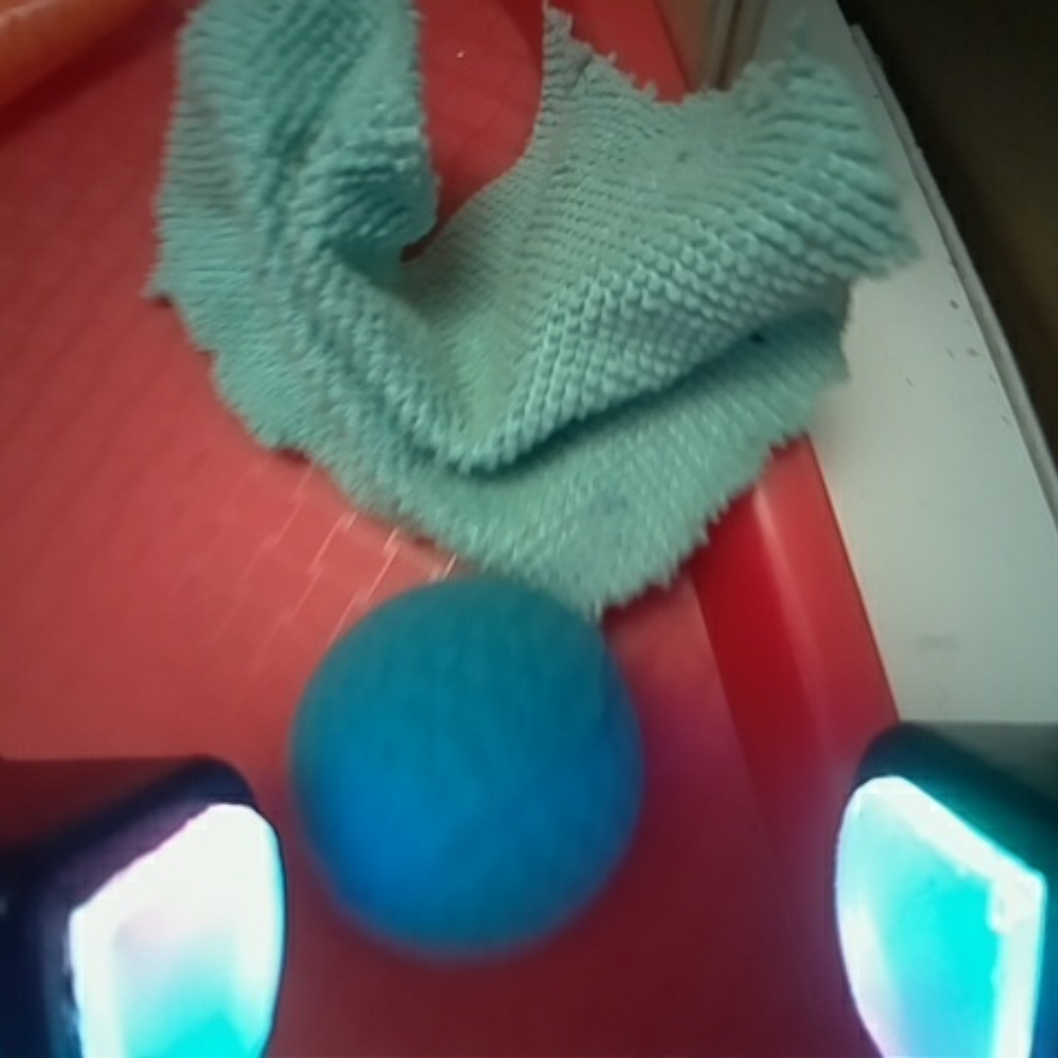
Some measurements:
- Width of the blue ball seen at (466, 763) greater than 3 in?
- No
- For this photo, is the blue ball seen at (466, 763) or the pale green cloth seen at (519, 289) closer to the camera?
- The blue ball, I think.
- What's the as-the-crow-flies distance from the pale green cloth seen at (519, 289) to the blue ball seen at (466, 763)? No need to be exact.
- ~0.06 m
